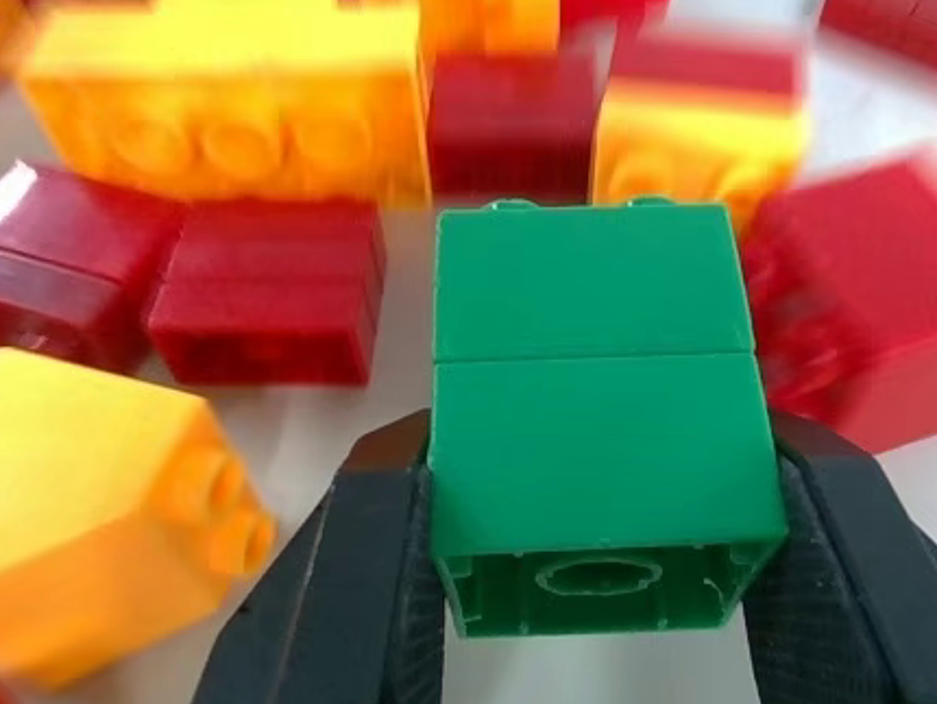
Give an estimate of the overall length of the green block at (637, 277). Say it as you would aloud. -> thirty-two millimetres
